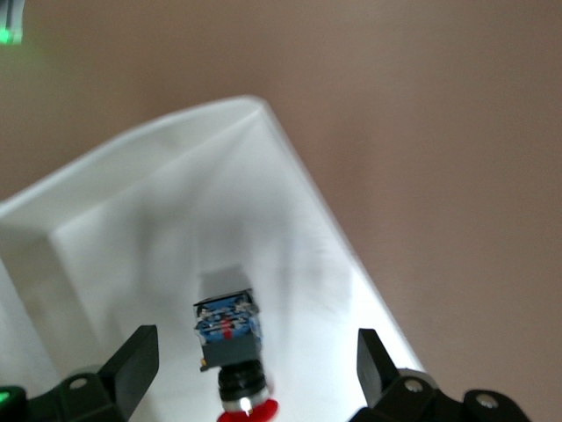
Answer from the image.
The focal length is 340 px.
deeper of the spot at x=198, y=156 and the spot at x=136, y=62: the spot at x=136, y=62
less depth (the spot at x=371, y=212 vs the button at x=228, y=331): the button at x=228, y=331
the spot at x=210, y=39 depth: 0.408m
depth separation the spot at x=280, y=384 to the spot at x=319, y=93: 0.152m
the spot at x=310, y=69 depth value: 0.396m
